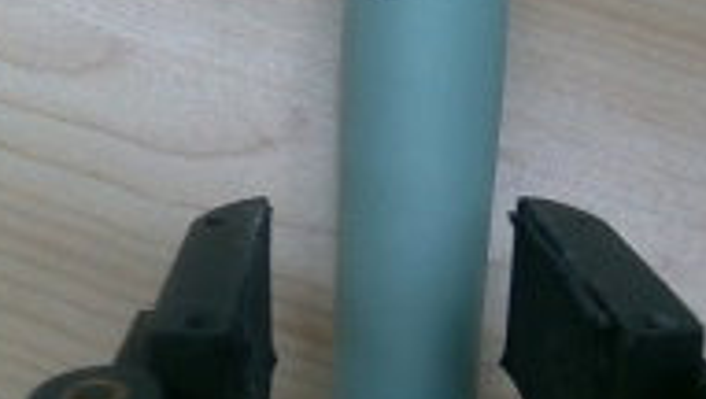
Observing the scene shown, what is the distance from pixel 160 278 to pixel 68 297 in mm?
16

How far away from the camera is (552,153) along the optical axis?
0.138 meters

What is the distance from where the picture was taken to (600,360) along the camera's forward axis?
75mm

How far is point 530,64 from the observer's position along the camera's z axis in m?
0.139

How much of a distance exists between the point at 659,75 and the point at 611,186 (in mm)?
21

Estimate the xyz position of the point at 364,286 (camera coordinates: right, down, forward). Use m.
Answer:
(0.001, 0.010, 0.095)

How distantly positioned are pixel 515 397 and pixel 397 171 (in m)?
0.058

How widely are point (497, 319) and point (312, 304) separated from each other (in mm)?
31

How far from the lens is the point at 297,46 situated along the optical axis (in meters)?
0.139

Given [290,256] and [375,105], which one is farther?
[290,256]

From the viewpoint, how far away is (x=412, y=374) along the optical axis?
0.305ft

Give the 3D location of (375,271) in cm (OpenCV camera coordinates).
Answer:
(0.3, 0.9, 9.5)

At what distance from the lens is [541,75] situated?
139mm

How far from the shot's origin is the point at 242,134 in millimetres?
138

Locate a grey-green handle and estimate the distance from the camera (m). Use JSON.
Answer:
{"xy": [423, 168], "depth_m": 0.094}

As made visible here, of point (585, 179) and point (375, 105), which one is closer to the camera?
point (375, 105)

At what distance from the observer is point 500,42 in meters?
0.100
